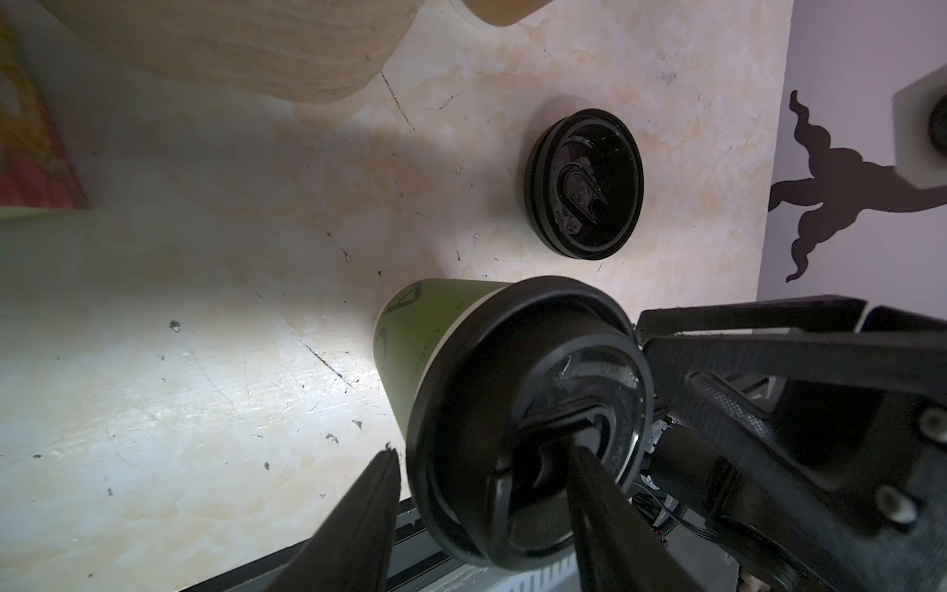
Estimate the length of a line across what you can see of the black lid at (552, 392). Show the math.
Physical size ≈ 8.5 cm
Edges: (432, 534), (621, 312)
Size in the image = √((621 − 432)² + (534 − 312)²) = 292 px
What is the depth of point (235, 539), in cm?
16.5
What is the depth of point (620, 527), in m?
0.07
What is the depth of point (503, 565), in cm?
8.8
